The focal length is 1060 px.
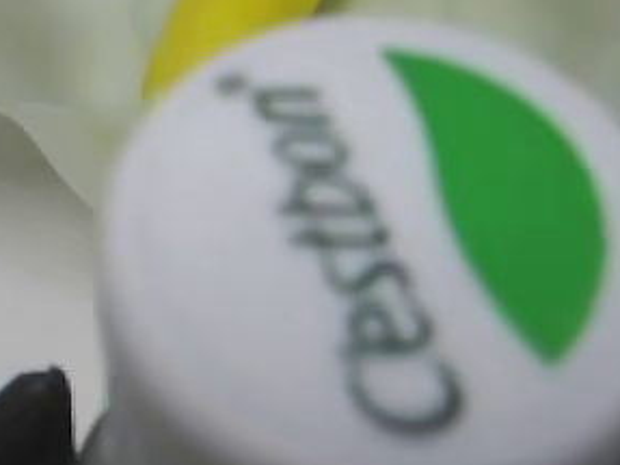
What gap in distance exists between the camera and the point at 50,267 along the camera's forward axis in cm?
25.2

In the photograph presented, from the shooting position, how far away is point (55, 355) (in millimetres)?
241

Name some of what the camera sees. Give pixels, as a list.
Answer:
- white cap (387, 331)

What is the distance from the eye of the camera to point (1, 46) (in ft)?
0.831

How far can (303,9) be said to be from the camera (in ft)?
0.845

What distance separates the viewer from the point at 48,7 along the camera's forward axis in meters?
0.283

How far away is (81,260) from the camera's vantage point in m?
0.253

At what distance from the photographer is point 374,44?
3.41 inches

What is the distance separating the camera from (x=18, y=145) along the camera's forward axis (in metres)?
0.268
